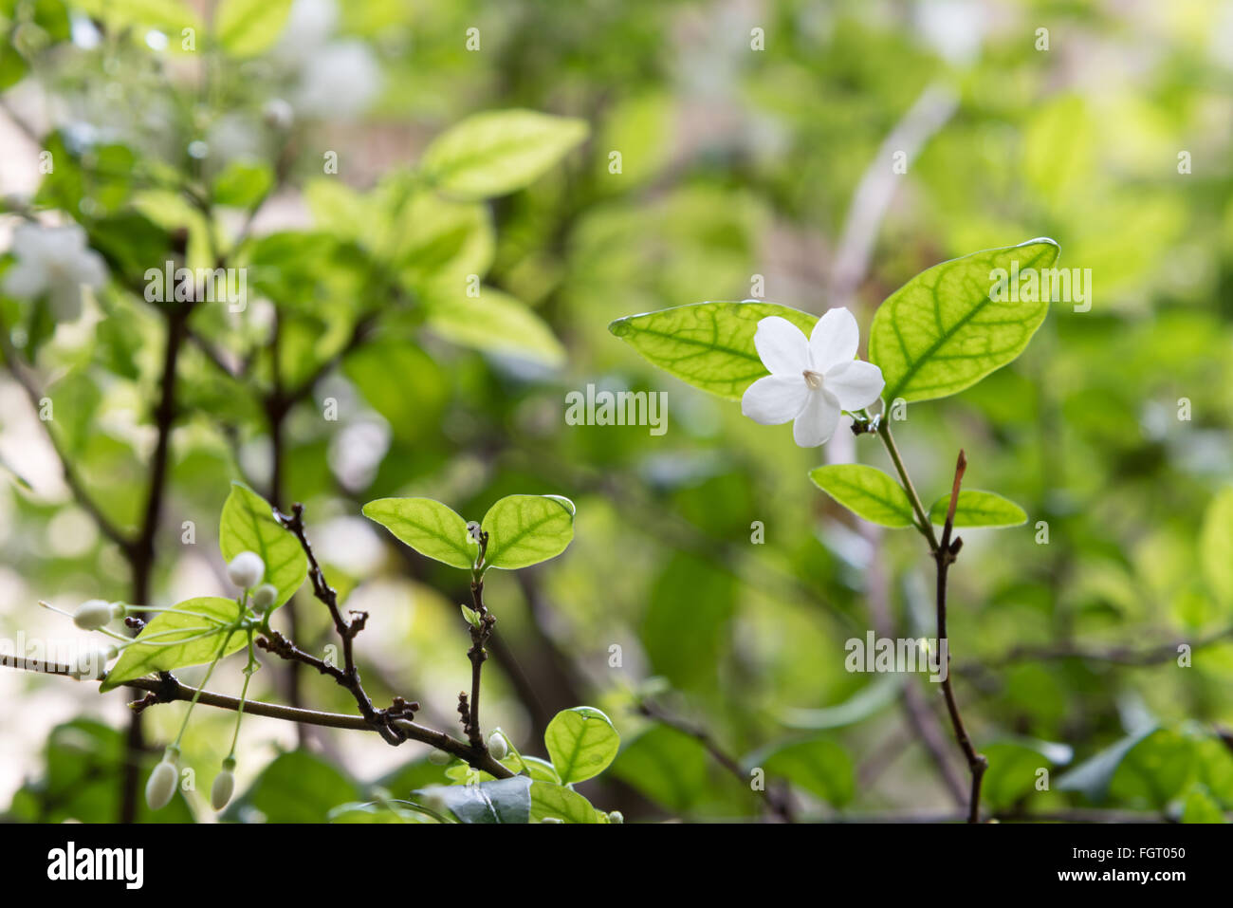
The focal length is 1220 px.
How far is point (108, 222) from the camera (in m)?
0.310
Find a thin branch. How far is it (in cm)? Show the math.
Position in the image: (948, 687)
Opposite edges: (960, 454), (970, 821)
Size in pixels = √((970 - 960)² + (821 - 454)²) = 367 px
True size ≈ 7.0 cm
Distance = focal length · true size / size in pixels = 1220 · 7.0 / 367 = 23.3 cm
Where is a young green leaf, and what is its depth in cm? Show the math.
Position in the image: (707, 341)
Opposite edges: (613, 333), (813, 328)
Size in pixels = √((813 - 613)² + (333 - 328)²) = 200 px
True size ≈ 3.8 cm
Distance = focal length · true size / size in pixels = 1220 · 3.8 / 200 = 23.2 cm
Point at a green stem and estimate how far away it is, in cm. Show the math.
Position in the image: (908, 486)
Opposite edges: (880, 422), (936, 553)
Size in pixels = √((936 - 880)² + (553 - 422)²) = 142 px
True size ≈ 2.7 cm
Distance = focal length · true size / size in pixels = 1220 · 2.7 / 142 = 23.2 cm
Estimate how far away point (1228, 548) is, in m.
0.337
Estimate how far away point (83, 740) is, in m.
0.330
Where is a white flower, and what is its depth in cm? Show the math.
Position in the image: (810, 377)
Opposite edges: (753, 421), (859, 337)
Size in pixels = √((859 - 753)² + (421 - 337)²) = 135 px
True size ≈ 2.5 cm
Distance = focal length · true size / size in pixels = 1220 · 2.5 / 135 = 22.6 cm
